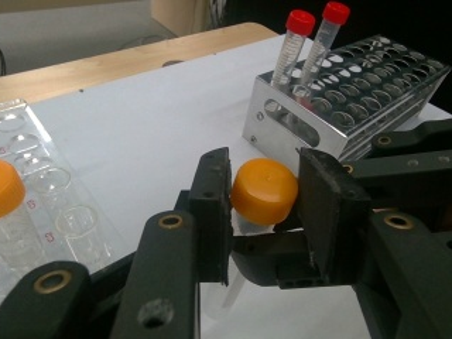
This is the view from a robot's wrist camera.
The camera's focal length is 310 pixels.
How much distance separates the camera from the orange cap? Answer: ~9.6 centimeters
the orange cap how wide Answer: ~2.0 centimeters
